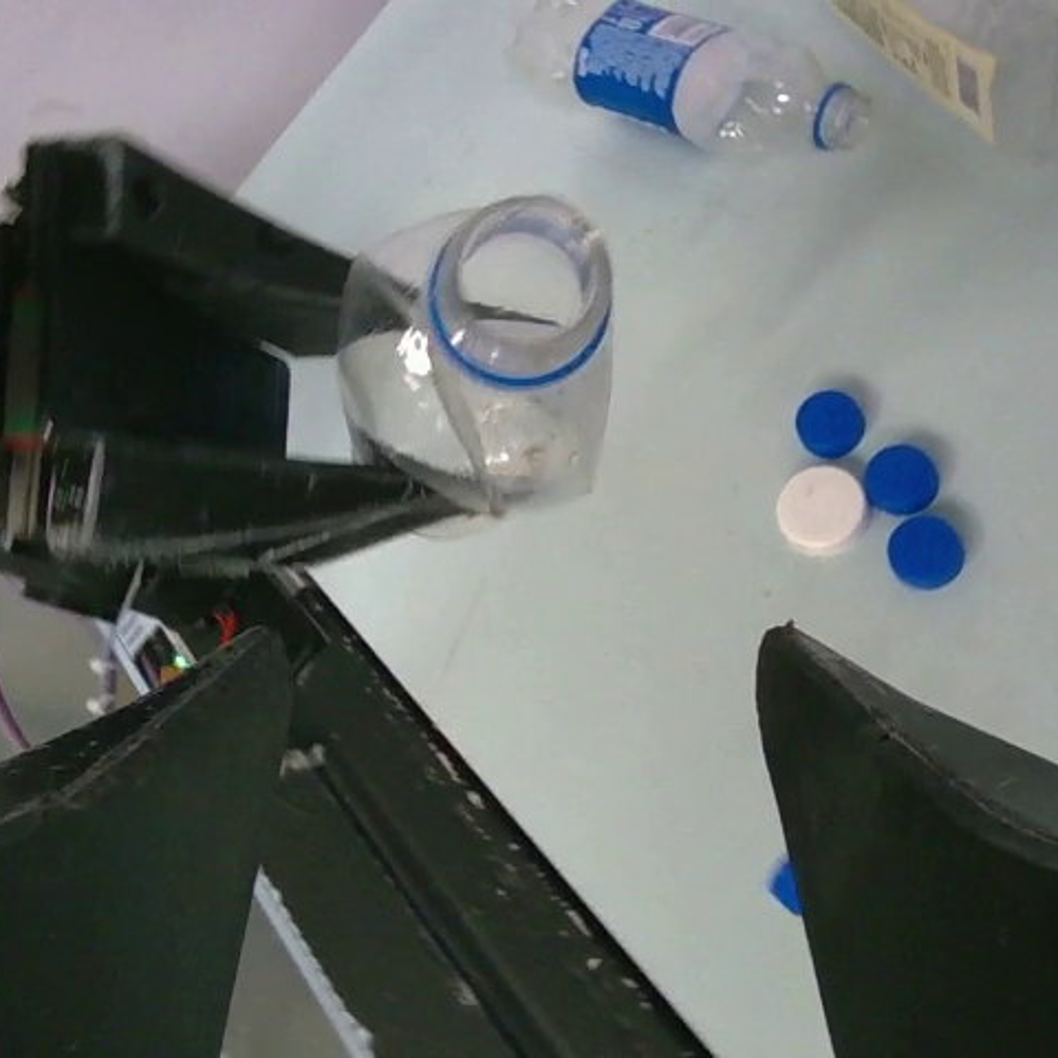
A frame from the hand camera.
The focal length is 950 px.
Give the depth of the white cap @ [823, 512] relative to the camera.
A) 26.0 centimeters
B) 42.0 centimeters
B)
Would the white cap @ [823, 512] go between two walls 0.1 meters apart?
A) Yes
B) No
A)
